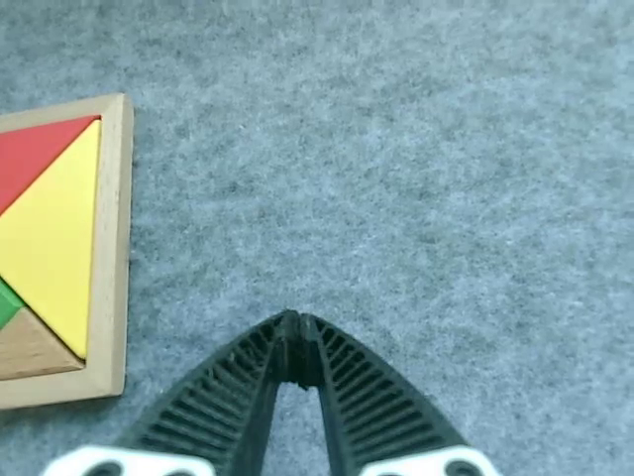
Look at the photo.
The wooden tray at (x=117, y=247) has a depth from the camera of 163 millimetres.
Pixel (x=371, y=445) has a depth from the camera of 82 millimetres.
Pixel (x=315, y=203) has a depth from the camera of 168 millimetres.
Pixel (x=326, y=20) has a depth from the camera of 195 millimetres.
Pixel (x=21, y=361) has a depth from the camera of 153 millimetres.
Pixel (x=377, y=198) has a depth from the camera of 165 millimetres.
